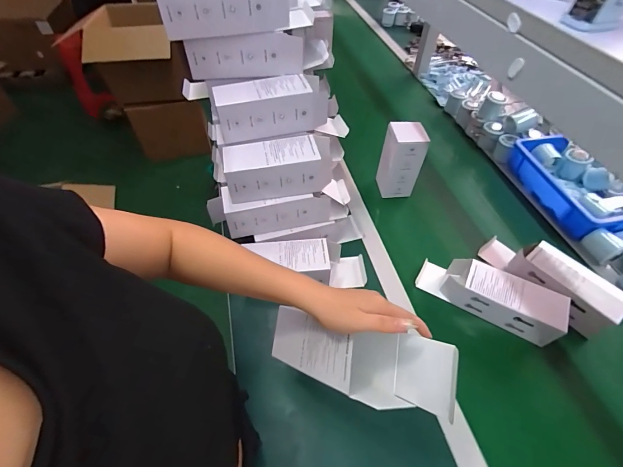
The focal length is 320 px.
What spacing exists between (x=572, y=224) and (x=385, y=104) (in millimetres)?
720

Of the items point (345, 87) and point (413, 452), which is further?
point (345, 87)

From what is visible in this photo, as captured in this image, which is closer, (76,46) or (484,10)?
(484,10)

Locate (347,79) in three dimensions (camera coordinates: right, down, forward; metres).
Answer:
(0.147, -0.638, 1.321)

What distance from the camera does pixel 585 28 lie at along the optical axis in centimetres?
24.7

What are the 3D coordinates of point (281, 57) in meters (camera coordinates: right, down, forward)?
(-0.051, -0.303, 0.550)

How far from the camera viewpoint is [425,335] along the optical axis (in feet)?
1.140

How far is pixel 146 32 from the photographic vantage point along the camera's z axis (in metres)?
1.487

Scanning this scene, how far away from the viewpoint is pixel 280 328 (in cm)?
44.9

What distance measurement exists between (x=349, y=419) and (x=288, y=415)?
0.096 metres

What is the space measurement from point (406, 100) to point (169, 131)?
135.5 cm

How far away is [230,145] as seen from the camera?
0.563 meters

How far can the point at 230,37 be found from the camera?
0.514 m

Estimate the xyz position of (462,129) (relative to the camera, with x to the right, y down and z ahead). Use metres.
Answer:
(0.458, -0.316, 0.969)

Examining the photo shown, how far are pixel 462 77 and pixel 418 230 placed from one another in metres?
0.667

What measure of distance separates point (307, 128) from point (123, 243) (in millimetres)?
385

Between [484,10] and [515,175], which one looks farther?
[515,175]

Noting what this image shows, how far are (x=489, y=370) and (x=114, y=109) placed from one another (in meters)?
2.641

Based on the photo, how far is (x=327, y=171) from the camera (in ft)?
1.870

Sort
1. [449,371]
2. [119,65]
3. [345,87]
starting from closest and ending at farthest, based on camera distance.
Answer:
[449,371]
[345,87]
[119,65]

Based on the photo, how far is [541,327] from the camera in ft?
1.735

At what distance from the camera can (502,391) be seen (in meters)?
0.554

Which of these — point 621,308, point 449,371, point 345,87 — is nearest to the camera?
point 449,371
